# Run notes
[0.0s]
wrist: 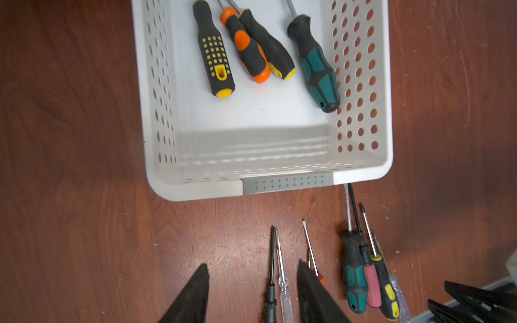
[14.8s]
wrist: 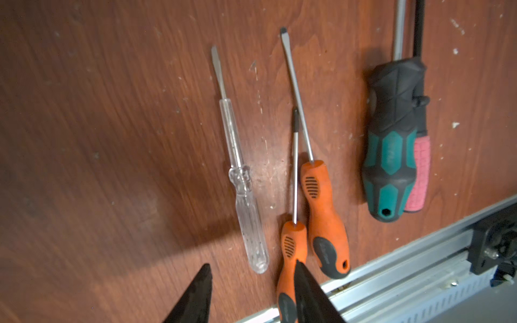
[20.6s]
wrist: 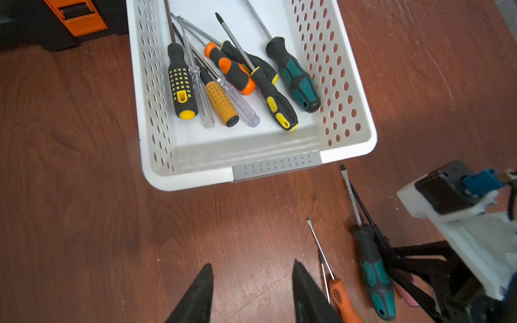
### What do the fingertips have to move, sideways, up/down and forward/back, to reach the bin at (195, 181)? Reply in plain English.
4.4 centimetres left, 1.4 centimetres up and 5.8 centimetres forward from the fingertips.

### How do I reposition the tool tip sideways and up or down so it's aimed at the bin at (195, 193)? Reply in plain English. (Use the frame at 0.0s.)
Go 4.2 centimetres left and 1.1 centimetres up.

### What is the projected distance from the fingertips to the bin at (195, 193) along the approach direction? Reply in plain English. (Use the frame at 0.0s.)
Looks like 4.9 centimetres.

